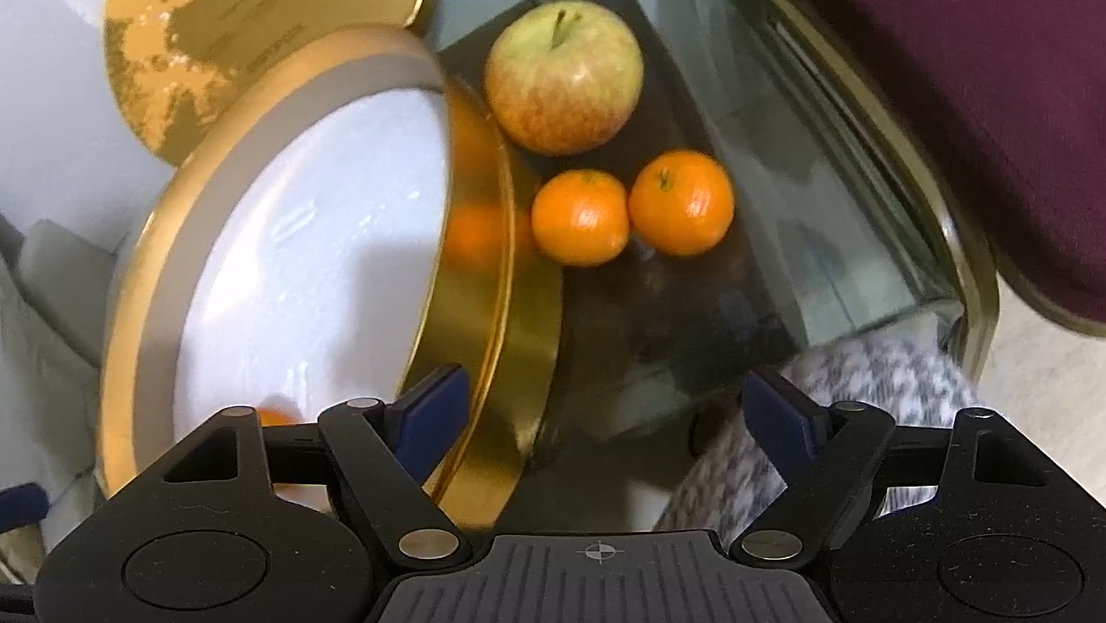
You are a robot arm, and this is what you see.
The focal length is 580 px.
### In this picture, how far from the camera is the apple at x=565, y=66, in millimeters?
About 254mm from the camera.

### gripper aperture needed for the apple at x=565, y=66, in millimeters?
77mm, roughly.

